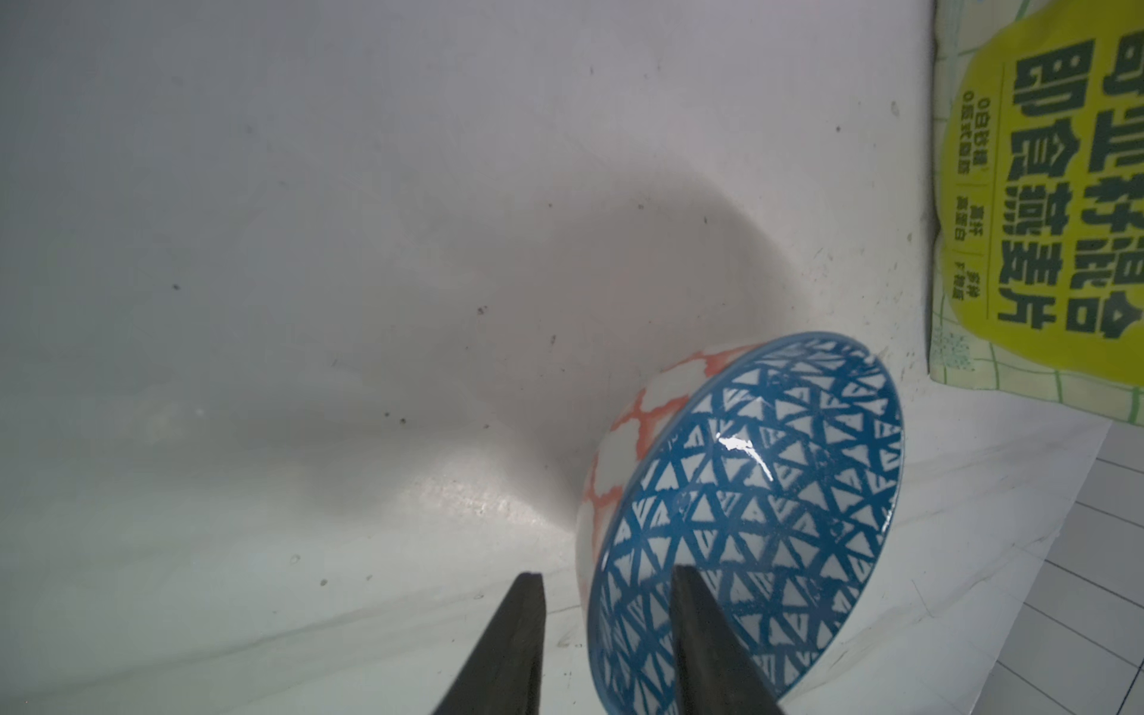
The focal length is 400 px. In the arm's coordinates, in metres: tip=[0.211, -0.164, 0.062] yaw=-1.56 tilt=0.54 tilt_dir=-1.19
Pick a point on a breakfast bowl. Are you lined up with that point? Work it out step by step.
Breakfast bowl: at (743, 496)
Going straight down, the gripper lands at: (585, 583)
Offset right in the image ~ 0.087 m
Offset up in the image ~ -0.022 m, ignoring height (the point only appears above the landing spot because of the viewpoint)
Image right, in the arm's axes = (cos(yaw), sin(yaw)) = (cos(-1.56), sin(-1.56)) = (0.011, -1.000)
Image up, in the arm's axes = (-sin(yaw), cos(yaw)) = (1.000, 0.011)
Move = offset right * image right + offset up * image up = 0.087 * (0.011, -1.000) + (-0.022) * (1.000, 0.011) = (-0.021, -0.087) m
Goal = tip + move = (0.211, -0.164) + (-0.021, -0.087) = (0.190, -0.251) m
Distance to move = sqrt((-0.021)**2 + (-0.087)**2) = 0.089 m
Lined up (within 0.02 m)? 0.089 >= 0.02, so no
